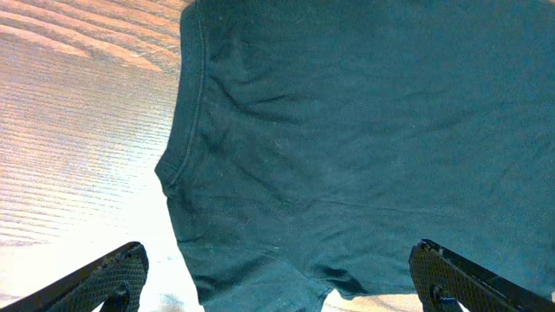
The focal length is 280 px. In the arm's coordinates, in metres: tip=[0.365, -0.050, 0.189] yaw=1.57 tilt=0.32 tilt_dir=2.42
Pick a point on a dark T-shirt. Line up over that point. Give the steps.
Dark T-shirt: at (361, 144)
Going straight down, the gripper lands at: (237, 147)
Gap right in the image ≈ 0.134 m
Gap up in the image ≈ 0.000 m
Image right, in the arm's axes = (cos(yaw), sin(yaw)) = (cos(1.57), sin(1.57)) = (0.001, 1.000)
Image up, in the arm's axes = (-sin(yaw), cos(yaw)) = (-1.000, 0.001)
Move = gap right · image right + gap up · image up = 0.134 · (0.001, 1.000) + 0.000 · (-1.000, 0.001) = (0.000, 0.134) m
New position = tip + move = (0.365, -0.050) + (0.000, 0.134) = (0.365, 0.084) m
Distance to move = √(0.000² + 0.134²) = 0.134 m
Lined up before the move (within 0.02 m)? 0.134 ≥ 0.02, so no
